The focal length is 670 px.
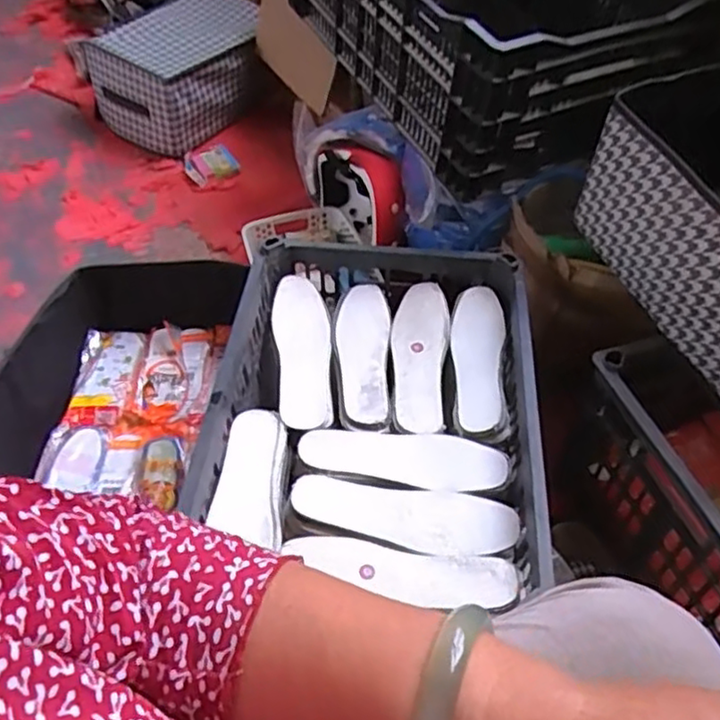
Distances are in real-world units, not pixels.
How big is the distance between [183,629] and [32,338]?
77.8 cm

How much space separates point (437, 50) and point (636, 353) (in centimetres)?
46.8

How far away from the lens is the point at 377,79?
3.431ft

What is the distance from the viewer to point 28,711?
0.672 ft

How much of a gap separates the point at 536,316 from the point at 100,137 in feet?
3.982

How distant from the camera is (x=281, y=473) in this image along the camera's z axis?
0.740m

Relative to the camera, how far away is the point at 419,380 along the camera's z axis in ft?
2.702

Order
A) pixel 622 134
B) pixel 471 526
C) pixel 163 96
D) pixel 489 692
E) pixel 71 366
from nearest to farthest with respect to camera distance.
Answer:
pixel 489 692 → pixel 471 526 → pixel 622 134 → pixel 71 366 → pixel 163 96

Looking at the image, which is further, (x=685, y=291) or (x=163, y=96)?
(x=163, y=96)

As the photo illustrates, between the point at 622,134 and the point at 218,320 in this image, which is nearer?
the point at 622,134

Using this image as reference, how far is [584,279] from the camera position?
866 mm

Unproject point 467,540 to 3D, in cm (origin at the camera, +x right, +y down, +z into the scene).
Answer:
(10.6, 17.7, 66.2)

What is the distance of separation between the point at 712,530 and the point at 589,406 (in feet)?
0.875

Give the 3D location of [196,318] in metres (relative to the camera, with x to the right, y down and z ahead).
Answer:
(-0.262, -0.066, 1.078)

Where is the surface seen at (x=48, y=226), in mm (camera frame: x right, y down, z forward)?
(-634, -272, 1375)

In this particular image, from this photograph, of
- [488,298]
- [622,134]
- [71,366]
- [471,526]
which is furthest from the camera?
[71,366]

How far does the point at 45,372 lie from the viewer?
959 mm

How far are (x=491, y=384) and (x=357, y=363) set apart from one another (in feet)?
0.539

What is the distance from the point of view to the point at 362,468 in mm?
728

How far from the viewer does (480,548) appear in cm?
65.6

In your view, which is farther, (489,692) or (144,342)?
(144,342)

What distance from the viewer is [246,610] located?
0.912 ft

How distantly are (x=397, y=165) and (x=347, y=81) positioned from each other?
0.608 ft
